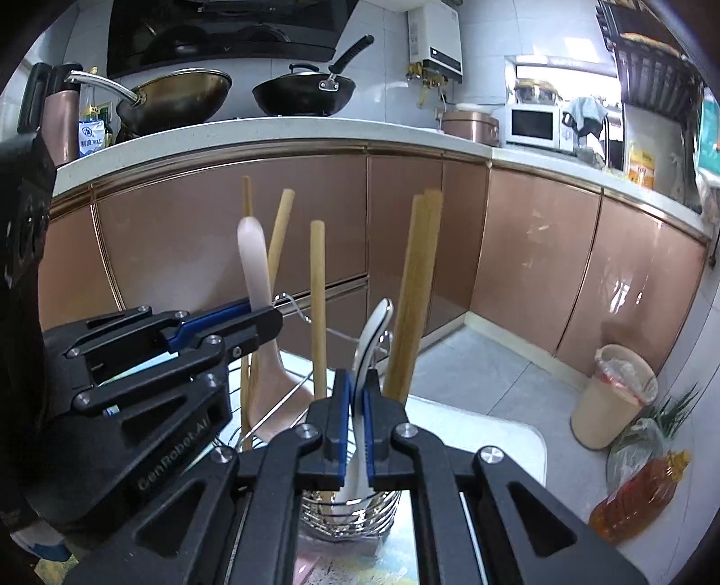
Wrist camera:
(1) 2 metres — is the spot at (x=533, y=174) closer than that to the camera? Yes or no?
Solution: Yes.
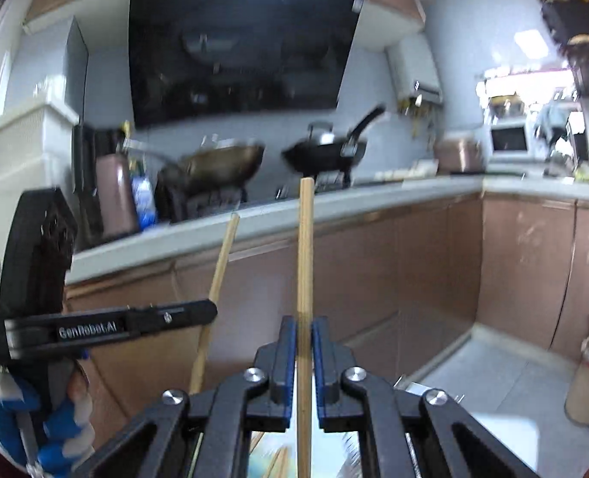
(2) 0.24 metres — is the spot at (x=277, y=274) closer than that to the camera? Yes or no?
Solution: No.
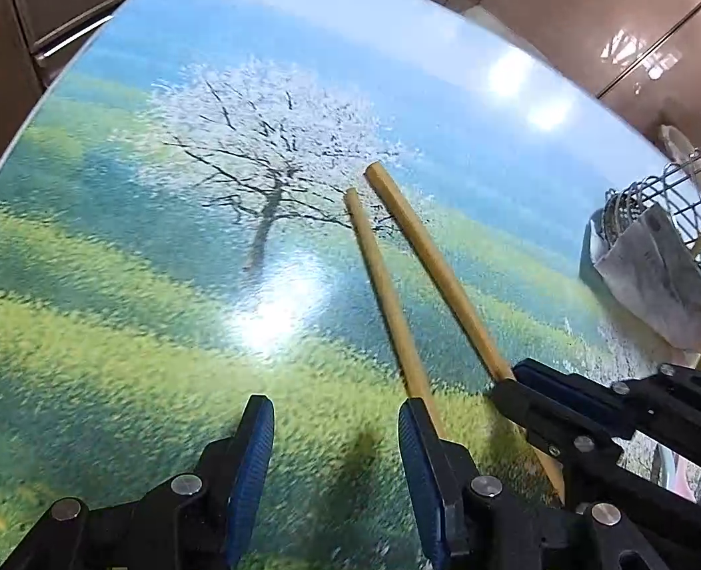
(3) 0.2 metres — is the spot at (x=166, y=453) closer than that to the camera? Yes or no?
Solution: Yes.
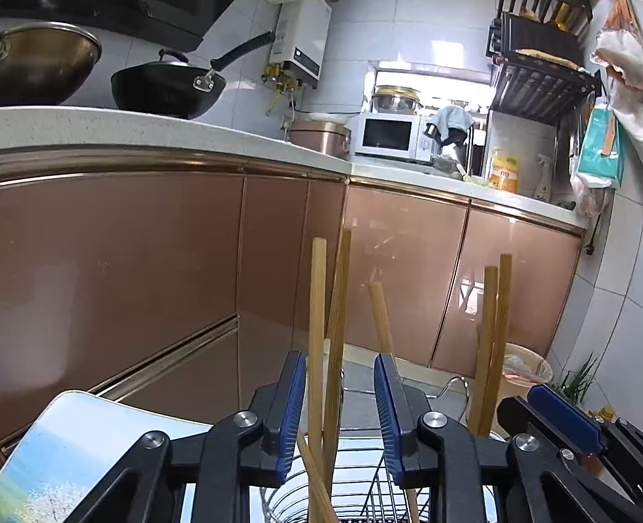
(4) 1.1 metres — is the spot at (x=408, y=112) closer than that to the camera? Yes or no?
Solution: No.
